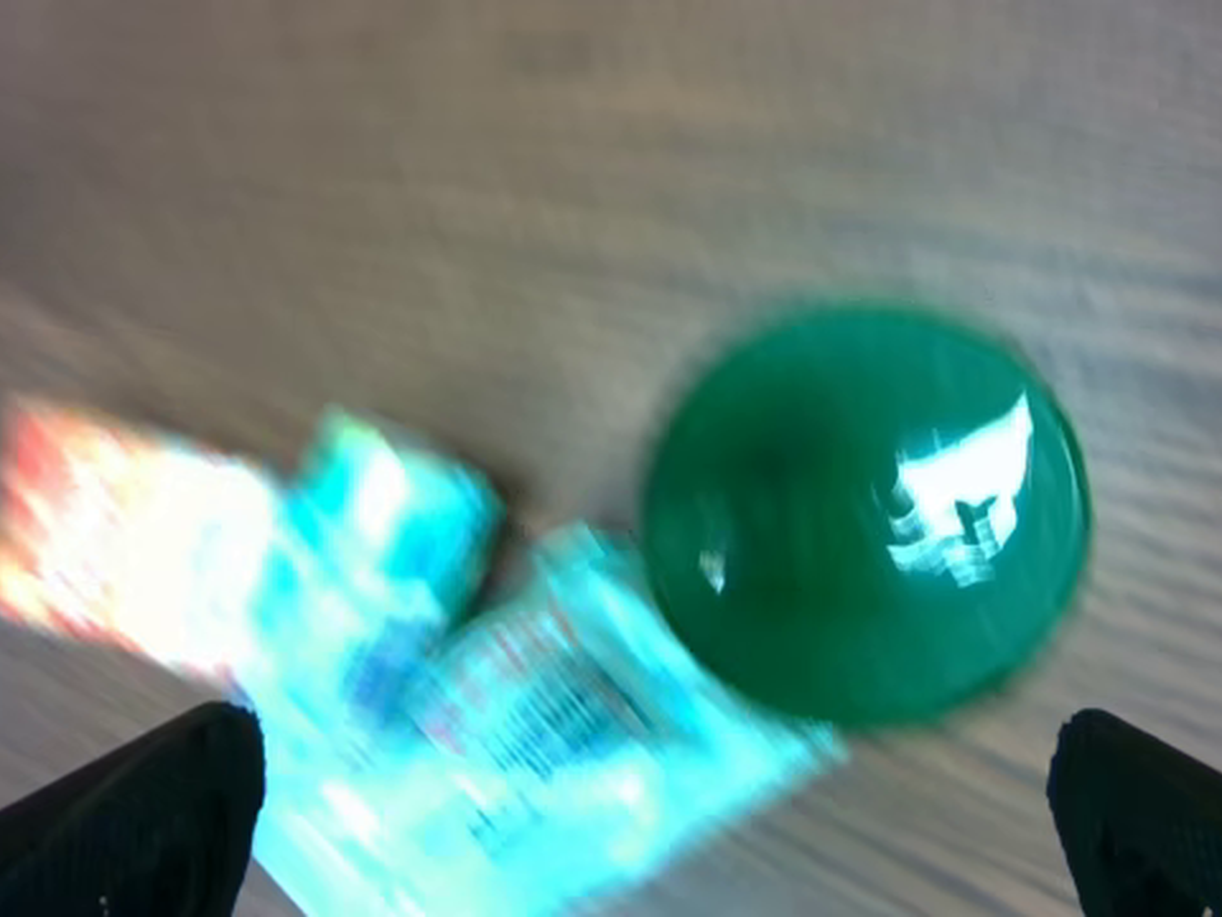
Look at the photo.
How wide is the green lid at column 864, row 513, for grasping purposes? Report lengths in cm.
~6.2 centimetres
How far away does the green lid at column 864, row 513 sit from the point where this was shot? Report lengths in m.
~0.117 metres
